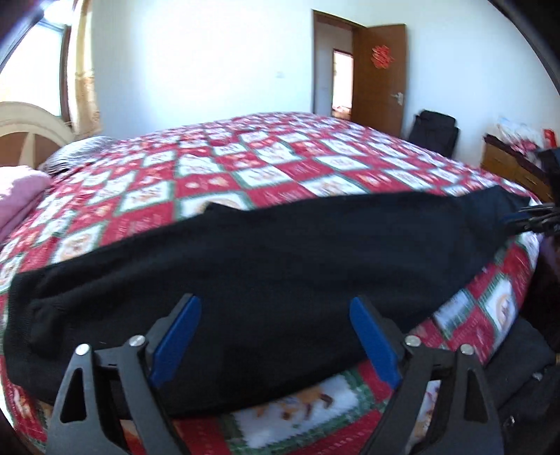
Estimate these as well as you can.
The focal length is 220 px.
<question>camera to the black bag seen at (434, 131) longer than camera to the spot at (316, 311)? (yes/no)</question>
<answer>yes</answer>
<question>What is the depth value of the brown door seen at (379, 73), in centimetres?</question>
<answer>around 187.2 centimetres</answer>
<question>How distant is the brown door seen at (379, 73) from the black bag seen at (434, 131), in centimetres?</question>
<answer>around 108.3 centimetres</answer>
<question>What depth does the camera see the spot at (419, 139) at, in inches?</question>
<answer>around 69.3 inches</answer>
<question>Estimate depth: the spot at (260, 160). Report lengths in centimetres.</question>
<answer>around 42.6 centimetres</answer>
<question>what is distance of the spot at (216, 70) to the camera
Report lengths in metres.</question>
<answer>around 1.681 metres</answer>
